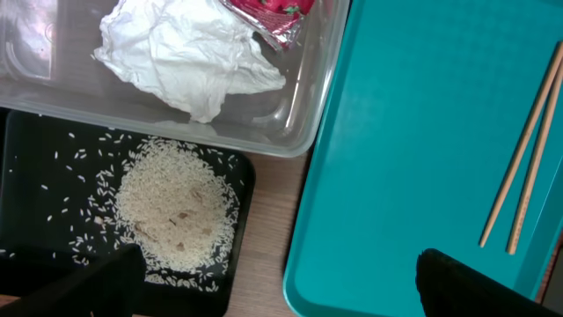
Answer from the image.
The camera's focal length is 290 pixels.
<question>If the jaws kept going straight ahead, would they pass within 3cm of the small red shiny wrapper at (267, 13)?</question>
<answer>No</answer>
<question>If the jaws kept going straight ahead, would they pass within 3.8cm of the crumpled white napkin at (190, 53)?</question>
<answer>No</answer>
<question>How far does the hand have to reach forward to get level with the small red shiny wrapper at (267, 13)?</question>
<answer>Approx. 21.6cm</answer>
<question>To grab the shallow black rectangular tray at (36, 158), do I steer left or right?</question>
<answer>Left</answer>
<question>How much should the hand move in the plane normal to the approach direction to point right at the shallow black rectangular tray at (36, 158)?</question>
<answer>25.6cm left, then 5.7cm down</answer>
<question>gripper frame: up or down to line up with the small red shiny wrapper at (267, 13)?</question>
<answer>Up</answer>
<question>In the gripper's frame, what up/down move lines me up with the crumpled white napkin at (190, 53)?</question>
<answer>4.6cm up</answer>
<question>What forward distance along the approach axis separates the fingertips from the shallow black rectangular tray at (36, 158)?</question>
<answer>Approx. 19.4cm</answer>
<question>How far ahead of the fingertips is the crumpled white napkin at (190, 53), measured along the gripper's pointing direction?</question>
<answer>Approx. 19.8cm</answer>
